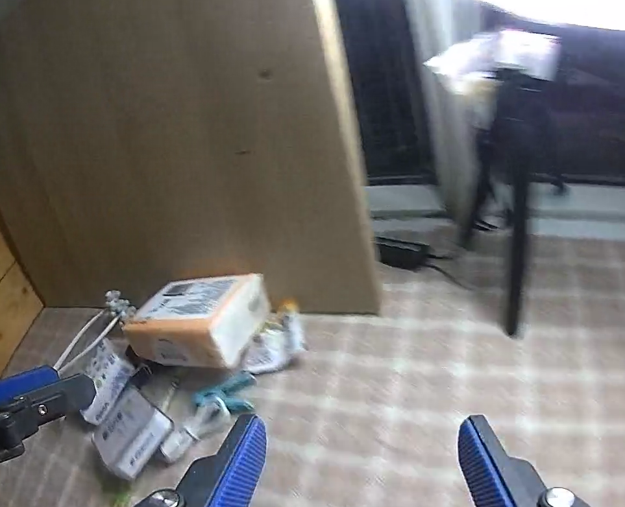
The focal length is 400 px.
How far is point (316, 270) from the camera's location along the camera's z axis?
1.067 ft

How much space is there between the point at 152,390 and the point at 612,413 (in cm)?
38.0

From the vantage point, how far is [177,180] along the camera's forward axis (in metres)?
0.324

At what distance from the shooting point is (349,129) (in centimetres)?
26.2

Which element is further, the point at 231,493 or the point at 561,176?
the point at 561,176

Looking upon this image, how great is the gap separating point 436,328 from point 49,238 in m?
0.479

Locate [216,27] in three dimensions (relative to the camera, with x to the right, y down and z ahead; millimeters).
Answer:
(-71, -162, 245)

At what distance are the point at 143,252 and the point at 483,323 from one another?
0.328 meters

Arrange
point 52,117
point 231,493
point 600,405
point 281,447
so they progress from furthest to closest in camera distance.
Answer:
point 52,117
point 281,447
point 600,405
point 231,493

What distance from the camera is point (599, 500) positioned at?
0.513 ft

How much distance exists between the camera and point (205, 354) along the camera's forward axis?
0.290 m

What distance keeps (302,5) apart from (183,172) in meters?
0.164

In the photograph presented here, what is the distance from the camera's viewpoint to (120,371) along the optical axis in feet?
1.093

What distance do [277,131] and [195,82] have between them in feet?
0.255

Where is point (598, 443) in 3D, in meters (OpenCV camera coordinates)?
(0.181, 0.116, 0.183)

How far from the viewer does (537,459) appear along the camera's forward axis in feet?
0.637

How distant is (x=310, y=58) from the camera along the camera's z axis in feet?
0.786

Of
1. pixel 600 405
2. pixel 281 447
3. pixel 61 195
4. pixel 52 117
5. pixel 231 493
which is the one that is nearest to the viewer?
pixel 231 493

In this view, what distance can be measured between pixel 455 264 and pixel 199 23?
293 mm

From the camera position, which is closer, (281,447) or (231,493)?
(231,493)

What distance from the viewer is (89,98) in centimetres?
31.0

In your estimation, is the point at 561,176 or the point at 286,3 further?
the point at 561,176

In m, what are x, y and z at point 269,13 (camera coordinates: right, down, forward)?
(-0.033, -0.161, 0.230)
